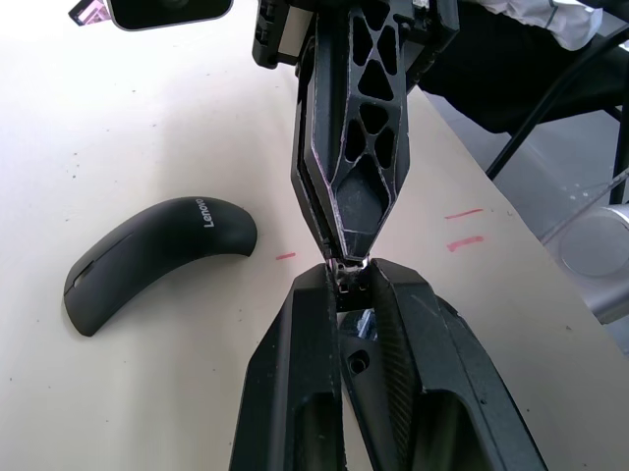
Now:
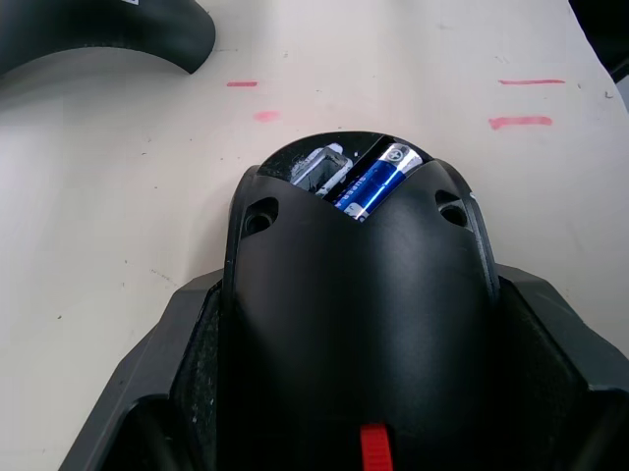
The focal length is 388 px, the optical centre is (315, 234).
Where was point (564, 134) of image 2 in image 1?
[492, 245]
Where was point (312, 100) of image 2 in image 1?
hidden
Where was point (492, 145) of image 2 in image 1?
[453, 262]
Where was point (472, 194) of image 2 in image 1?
[452, 305]
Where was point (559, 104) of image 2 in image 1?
[484, 225]
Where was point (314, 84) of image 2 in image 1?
hidden
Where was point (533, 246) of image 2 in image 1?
[495, 321]
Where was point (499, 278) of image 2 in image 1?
on the gripper
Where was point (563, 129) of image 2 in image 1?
[491, 241]
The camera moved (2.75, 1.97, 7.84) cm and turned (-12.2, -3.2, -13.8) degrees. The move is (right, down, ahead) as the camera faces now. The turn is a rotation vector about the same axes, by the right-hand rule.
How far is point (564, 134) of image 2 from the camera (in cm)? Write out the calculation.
In image 1: (492, 245)
Lens distortion: small
With the camera's turn undone = (492, 245) rotated by (12.2, 3.2, 13.8) degrees = (522, 208)
Shift in y = 208 - 134 = 74 px
Pixels from centre = 208 - 234 = -26 px
Depth = (focal length · move down - pixels from centre · move ahead) / shift = (388 · 1.97 - (-26) · 7.84) / 74 = (764.36 - (-203.84)) / 74 = 968.2 / 74 = 13.1 cm
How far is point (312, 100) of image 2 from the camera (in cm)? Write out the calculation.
In image 1: hidden, so can't triangulate
Depth by eye ≈ 13.7 cm
